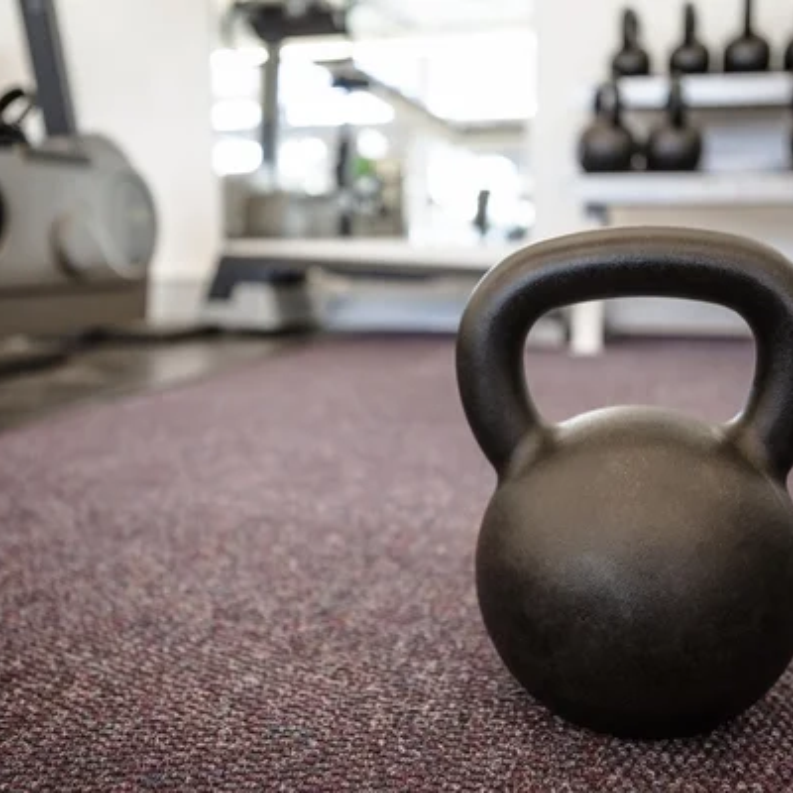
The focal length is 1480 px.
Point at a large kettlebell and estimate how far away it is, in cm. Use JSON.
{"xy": [645, 494], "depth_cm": 76.9}
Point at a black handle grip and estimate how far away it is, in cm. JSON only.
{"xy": [649, 276], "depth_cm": 77.5}
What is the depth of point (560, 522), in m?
0.773
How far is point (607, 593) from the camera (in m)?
0.762
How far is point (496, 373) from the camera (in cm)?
79.4
